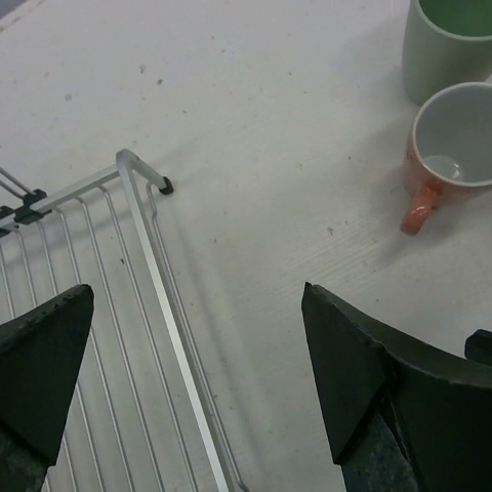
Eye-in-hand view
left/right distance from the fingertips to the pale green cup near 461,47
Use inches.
right by 6.4 in

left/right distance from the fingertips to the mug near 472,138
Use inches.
right by 7.7 in

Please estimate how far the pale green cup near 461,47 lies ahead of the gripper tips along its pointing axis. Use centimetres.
17.5 cm

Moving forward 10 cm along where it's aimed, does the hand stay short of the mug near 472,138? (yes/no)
yes

